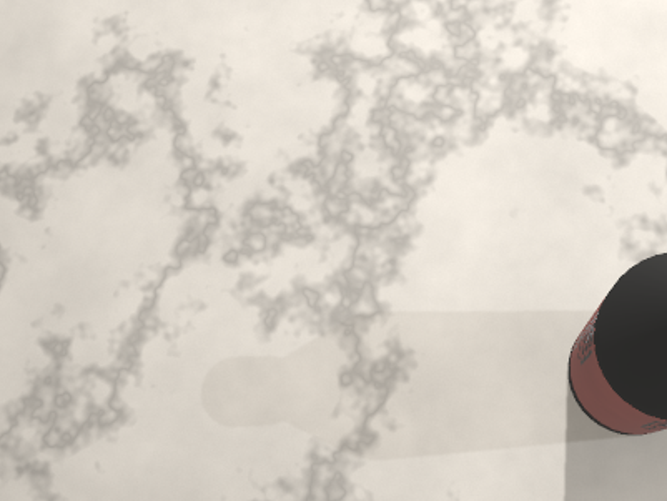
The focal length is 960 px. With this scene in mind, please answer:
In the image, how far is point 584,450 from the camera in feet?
1.695

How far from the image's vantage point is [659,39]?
565mm

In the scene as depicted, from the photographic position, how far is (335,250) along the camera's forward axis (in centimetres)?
56.3

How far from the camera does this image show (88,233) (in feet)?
1.928

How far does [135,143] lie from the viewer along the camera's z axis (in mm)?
597

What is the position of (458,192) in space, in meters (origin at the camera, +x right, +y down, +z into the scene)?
(0.073, -0.034, 0.561)

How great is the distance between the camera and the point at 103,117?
23.80 inches

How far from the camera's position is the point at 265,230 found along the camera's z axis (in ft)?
1.877

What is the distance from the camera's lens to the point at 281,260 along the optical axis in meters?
0.566

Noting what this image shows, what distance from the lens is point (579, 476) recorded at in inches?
20.23

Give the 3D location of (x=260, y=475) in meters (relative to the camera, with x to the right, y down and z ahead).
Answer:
(-0.041, 0.125, 0.539)
